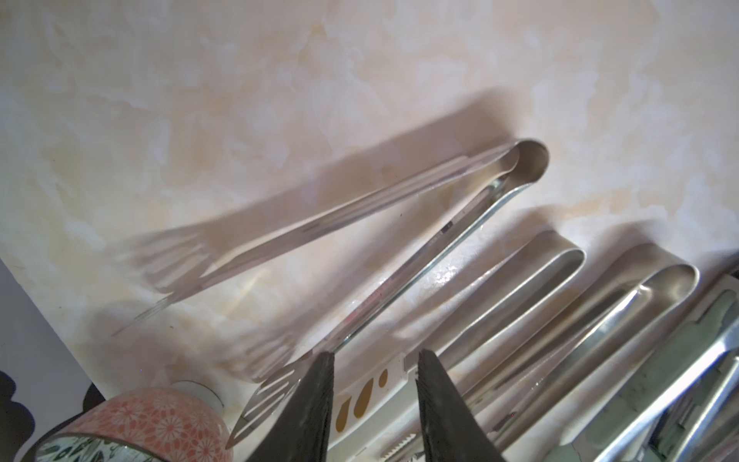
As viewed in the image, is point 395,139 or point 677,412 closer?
point 395,139

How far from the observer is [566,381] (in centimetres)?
16.5

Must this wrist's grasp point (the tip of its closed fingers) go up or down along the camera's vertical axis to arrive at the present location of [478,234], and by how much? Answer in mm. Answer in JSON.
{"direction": "up", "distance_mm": 44}

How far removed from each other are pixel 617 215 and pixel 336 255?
0.486 feet

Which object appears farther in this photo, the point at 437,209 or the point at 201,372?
the point at 201,372

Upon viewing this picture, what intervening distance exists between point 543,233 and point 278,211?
5.64 inches

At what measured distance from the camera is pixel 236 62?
0.119 meters

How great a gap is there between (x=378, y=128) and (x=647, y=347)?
202mm

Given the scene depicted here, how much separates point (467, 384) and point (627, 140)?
6.38 inches

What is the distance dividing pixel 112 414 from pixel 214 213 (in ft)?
0.421

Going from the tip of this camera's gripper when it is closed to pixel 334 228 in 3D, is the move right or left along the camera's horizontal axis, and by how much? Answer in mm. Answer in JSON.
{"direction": "left", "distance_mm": 21}

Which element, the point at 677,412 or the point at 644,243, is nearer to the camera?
the point at 644,243

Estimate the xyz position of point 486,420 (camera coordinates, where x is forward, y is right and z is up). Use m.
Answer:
(0.190, 0.085, -0.138)

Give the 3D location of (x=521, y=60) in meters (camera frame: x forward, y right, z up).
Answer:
(0.110, 0.064, 0.064)

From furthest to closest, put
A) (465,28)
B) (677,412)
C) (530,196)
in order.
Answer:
(677,412) → (530,196) → (465,28)

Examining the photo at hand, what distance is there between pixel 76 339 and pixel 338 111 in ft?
0.844

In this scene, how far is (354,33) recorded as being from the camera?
0.364ft

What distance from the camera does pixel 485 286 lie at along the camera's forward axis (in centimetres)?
15.0

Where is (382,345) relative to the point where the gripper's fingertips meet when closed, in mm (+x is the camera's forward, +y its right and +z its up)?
(78, 7, -27)

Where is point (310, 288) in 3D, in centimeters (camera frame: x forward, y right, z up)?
(16.1, -3.8, -3.9)

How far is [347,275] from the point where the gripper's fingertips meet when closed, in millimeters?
65

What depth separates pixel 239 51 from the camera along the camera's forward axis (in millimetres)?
117

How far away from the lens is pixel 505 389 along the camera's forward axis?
0.572 feet

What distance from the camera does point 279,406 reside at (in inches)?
7.12

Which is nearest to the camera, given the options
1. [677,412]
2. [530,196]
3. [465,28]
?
[465,28]

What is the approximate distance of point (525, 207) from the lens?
13.2 centimetres

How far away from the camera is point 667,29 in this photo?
0.102 m
